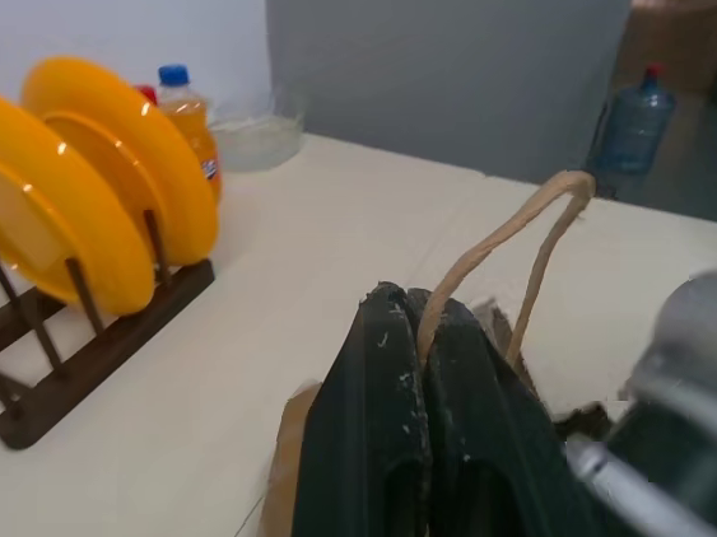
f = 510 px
Input: Which is nearer to us in this shot, pixel (251, 460) or pixel (423, 267)?
Output: Pixel (251, 460).
Input: Distance of pixel (171, 228) from the lens? Round it.
Output: 40cm.
Input: Find the distance between pixel (315, 434) and the camera. Round it.
Output: 6cm.
Input: What's the length of the vector from pixel (271, 536) to pixel (171, 228)? Round it.
Output: 24cm.
Input: how far apart pixel (423, 267) and pixel (251, 460)
Round it.
Output: 24cm.
Input: Would pixel (699, 507) be farther from the viewpoint than pixel (271, 536)? Yes or no?
Output: No.
